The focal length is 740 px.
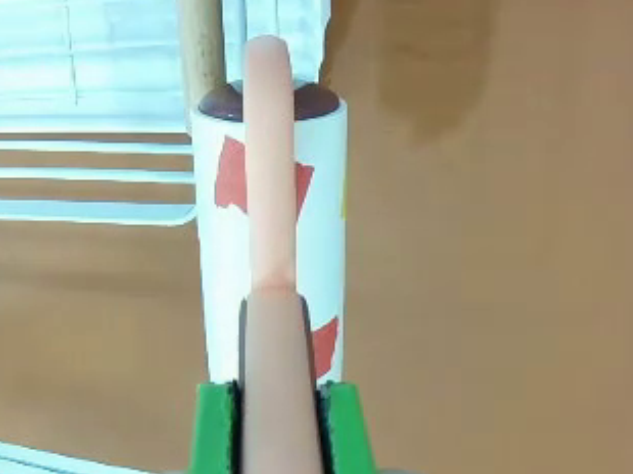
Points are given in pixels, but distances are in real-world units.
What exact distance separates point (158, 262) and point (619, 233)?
250mm

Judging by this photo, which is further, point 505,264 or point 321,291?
point 505,264

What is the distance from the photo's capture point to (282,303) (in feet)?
0.527

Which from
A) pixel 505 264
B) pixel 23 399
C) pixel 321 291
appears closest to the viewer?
pixel 321 291

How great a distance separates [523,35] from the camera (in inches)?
12.73

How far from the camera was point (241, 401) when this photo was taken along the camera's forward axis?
0.465 ft

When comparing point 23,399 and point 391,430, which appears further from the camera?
point 23,399

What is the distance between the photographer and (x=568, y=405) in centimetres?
38.8

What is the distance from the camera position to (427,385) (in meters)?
0.404

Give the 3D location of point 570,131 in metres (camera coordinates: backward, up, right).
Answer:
(-0.335, 0.050, 0.120)

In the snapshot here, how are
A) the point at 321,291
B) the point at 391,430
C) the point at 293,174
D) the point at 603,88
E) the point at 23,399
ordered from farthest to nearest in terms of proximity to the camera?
the point at 23,399 → the point at 391,430 → the point at 603,88 → the point at 321,291 → the point at 293,174

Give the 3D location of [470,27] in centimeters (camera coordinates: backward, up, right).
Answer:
(-32.8, 9.6, 7.1)

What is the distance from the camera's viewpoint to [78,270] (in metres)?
0.432

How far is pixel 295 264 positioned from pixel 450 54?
20.3 centimetres

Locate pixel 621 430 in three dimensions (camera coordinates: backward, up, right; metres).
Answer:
(-0.386, -0.108, 0.173)

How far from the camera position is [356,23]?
1.114 feet

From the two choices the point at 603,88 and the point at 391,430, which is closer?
the point at 603,88

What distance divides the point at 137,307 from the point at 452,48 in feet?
0.769

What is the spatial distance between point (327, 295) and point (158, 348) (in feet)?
0.876

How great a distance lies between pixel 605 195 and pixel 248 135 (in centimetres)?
23.7

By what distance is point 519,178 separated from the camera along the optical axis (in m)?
0.349

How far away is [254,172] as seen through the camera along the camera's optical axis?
0.534 ft

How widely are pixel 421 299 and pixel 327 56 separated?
0.440 feet
